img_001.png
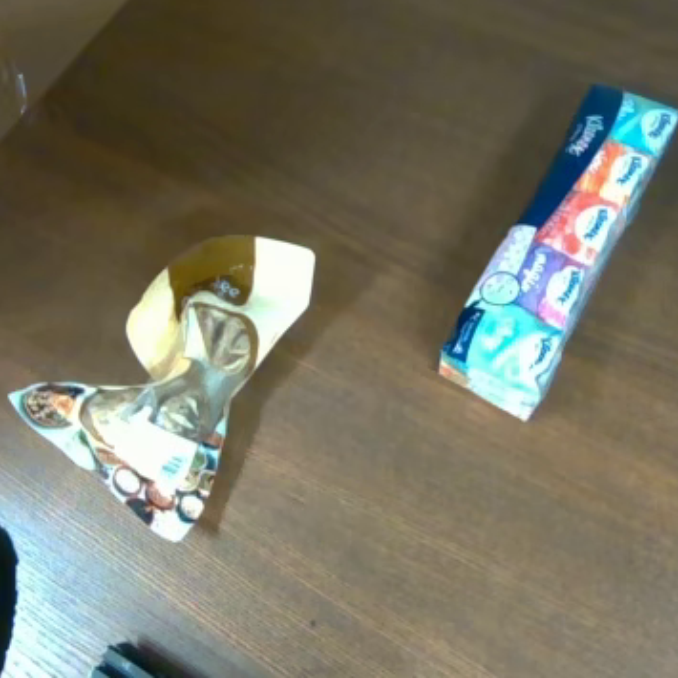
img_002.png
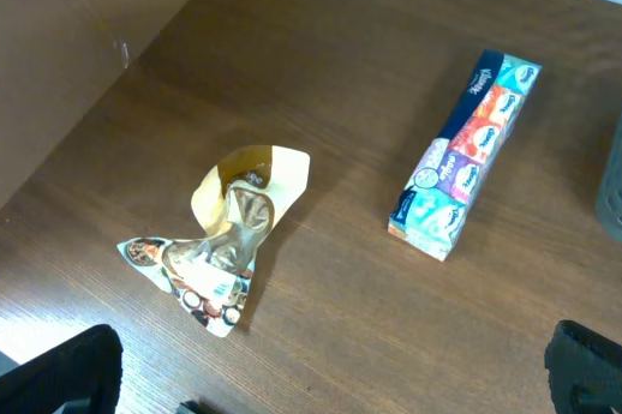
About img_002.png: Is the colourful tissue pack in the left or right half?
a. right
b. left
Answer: a. right
